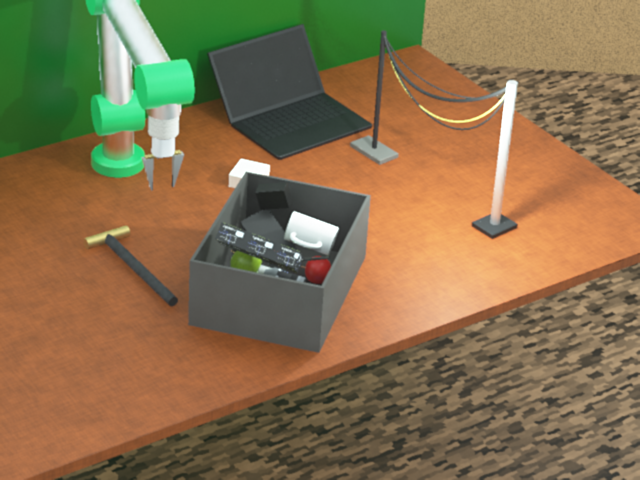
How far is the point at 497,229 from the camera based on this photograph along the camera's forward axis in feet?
14.893

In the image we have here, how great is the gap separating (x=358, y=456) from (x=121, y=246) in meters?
1.215

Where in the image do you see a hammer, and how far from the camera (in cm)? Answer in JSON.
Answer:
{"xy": [130, 260], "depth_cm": 432.6}

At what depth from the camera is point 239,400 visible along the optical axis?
3955 mm

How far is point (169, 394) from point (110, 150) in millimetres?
908

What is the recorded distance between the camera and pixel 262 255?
4.085 metres

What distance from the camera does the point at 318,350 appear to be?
4.105 m

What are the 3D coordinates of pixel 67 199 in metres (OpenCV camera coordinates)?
(-0.609, -0.098, 4.572)

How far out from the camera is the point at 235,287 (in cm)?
407.8

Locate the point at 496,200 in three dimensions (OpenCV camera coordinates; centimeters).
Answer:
(42.1, -9.4, 451.9)

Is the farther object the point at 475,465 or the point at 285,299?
the point at 475,465

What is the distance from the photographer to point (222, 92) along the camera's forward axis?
4.899m

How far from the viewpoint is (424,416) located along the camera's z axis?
5.437 meters

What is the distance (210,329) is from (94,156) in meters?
0.732

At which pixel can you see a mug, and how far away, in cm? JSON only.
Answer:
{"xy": [311, 233], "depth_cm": 425.1}

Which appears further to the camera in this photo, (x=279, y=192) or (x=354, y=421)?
(x=354, y=421)

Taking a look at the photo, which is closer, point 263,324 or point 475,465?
point 263,324

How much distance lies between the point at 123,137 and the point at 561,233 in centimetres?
109.1

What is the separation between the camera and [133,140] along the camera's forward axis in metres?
4.684
